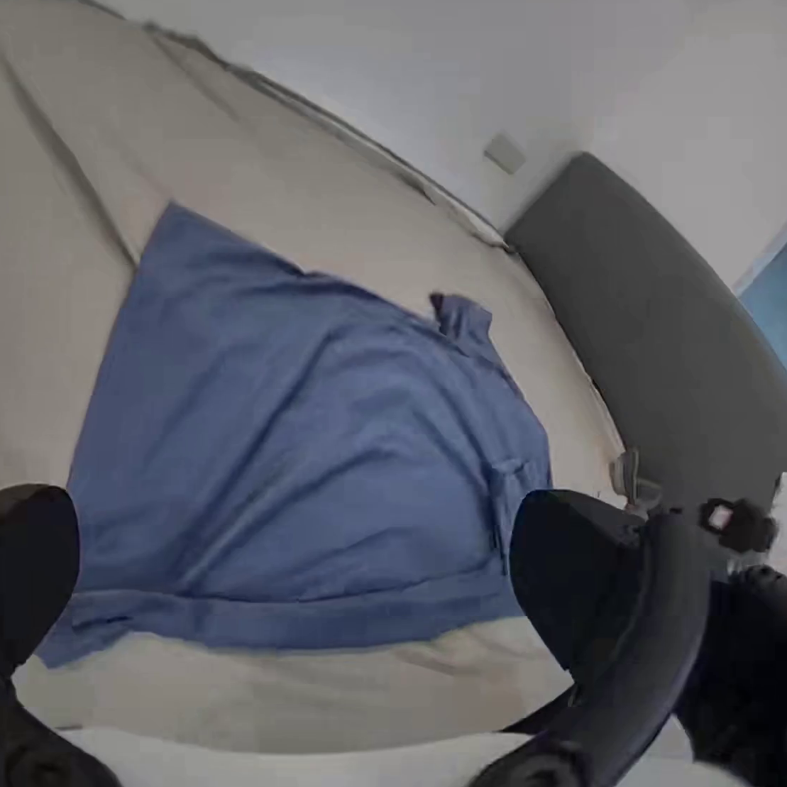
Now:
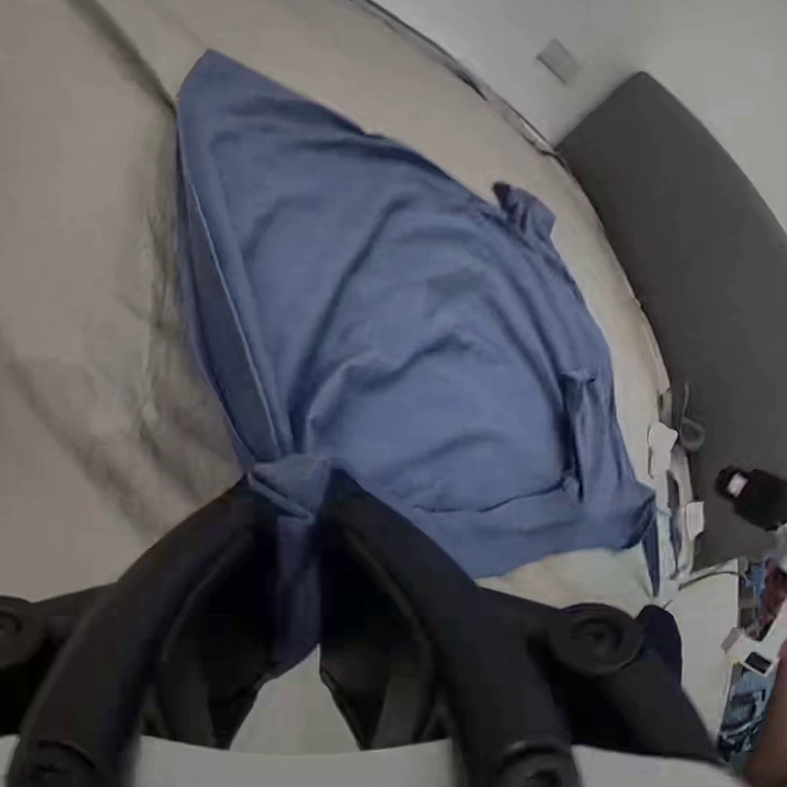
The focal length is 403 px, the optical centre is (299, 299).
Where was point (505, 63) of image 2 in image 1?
[453, 160]
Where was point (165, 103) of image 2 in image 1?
[128, 260]
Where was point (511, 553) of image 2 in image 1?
[426, 624]
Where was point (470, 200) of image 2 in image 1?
[403, 318]
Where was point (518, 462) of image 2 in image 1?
[438, 547]
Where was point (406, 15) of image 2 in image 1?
[358, 123]
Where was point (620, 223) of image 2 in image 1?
[568, 301]
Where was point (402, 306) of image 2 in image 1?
[326, 428]
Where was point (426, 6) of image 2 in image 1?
[377, 113]
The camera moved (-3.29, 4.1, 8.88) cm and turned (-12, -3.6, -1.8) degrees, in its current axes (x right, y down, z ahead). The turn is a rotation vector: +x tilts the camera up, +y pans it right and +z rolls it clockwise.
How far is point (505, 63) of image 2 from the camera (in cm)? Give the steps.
In image 1: (453, 160)
Lens distortion: too large to triangulate
Depth by eye ≈ 110.7 cm
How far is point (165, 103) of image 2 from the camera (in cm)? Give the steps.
In image 1: (128, 260)
Lens distortion: too large to triangulate
Depth by eye ≈ 30.4 cm
